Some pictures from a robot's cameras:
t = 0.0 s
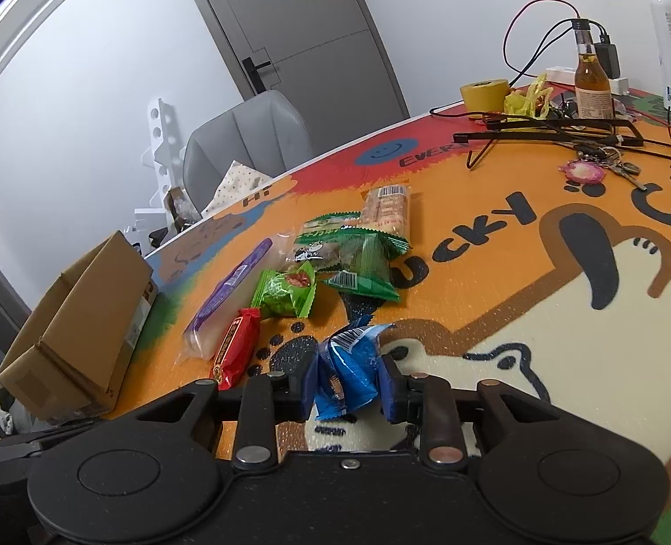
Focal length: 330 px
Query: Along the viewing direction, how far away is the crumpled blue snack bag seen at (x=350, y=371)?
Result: approximately 133 millimeters
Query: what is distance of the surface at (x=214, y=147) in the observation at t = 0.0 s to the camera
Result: approximately 1044 millimeters
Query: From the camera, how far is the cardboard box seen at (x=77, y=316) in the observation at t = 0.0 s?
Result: approximately 235 millimeters
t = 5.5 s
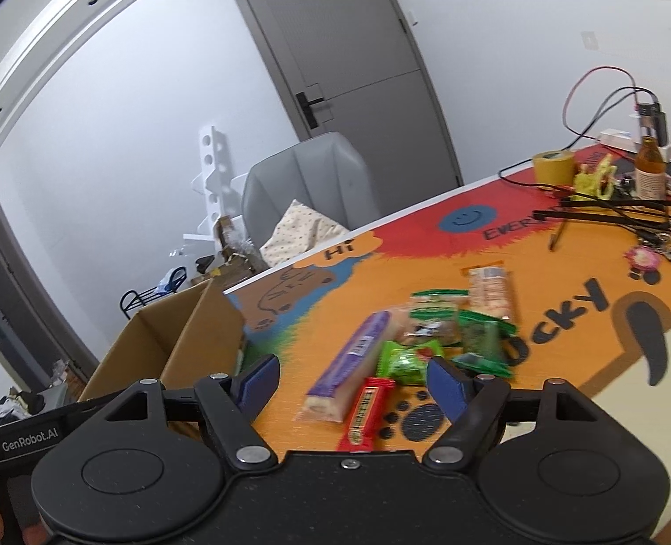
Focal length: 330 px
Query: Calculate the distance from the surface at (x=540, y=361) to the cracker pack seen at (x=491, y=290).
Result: approximately 87 millimeters
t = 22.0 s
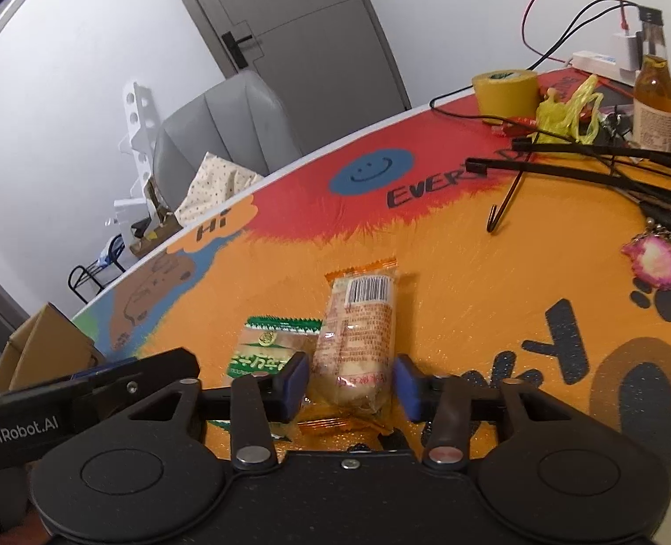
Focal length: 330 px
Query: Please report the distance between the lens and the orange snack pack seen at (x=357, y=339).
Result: approximately 142 millimeters
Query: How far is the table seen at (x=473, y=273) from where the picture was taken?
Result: approximately 191 millimeters
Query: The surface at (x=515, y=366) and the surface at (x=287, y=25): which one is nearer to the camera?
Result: the surface at (x=515, y=366)
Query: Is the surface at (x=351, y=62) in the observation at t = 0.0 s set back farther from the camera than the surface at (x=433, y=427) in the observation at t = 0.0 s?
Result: yes
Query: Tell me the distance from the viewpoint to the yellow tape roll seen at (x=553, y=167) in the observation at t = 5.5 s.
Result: approximately 420 millimeters
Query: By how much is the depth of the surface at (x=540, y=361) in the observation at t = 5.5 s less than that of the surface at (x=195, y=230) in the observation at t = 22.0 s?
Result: 214 millimeters
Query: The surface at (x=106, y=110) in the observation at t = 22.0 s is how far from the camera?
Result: approximately 1362 millimeters
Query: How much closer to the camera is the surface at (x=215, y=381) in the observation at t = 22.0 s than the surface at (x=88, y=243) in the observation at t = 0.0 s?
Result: 1652 millimeters
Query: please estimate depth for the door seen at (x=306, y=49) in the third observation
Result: approximately 1475 millimeters
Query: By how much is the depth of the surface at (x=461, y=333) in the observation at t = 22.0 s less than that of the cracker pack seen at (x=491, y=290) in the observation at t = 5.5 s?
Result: 120 millimeters
